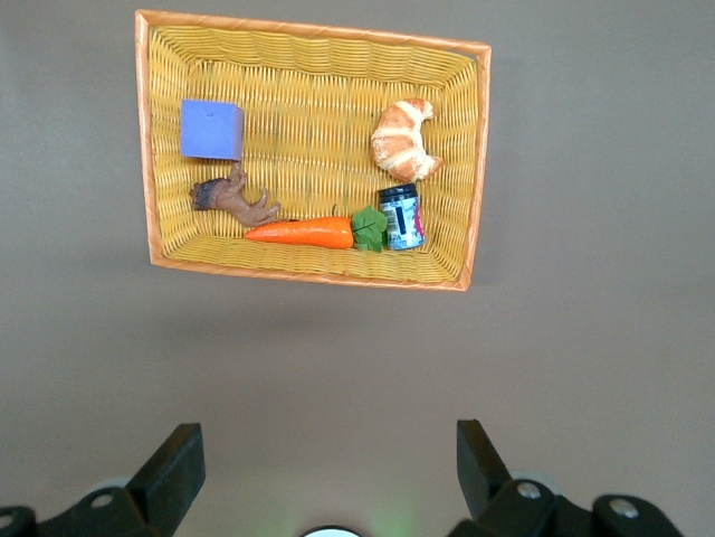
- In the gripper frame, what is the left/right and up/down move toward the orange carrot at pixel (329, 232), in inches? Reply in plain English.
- The sideways and vertical offset from the gripper's axis to the orange carrot at pixel (329, 232) is 1.0 inches left and 2.5 inches up.
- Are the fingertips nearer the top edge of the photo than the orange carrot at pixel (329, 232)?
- No.
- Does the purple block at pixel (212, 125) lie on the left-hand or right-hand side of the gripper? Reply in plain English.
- To reach the purple block at pixel (212, 125), the hand has to go left.
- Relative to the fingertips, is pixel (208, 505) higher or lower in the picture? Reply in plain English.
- In the picture, pixel (208, 505) appears lower than the fingertips.
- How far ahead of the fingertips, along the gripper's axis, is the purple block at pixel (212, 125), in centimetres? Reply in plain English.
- Looking down the gripper's axis, the fingertips are behind the purple block at pixel (212, 125) by 34.8 centimetres.
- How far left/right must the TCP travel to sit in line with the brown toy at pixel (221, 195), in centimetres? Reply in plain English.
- In the left-right direction, the brown toy at pixel (221, 195) is displaced from the claw by 15.7 centimetres left.
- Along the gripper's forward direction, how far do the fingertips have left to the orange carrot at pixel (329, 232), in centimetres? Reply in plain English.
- Along where the gripper points, the separation between its tips and the orange carrot at pixel (329, 232) is 38.8 centimetres.
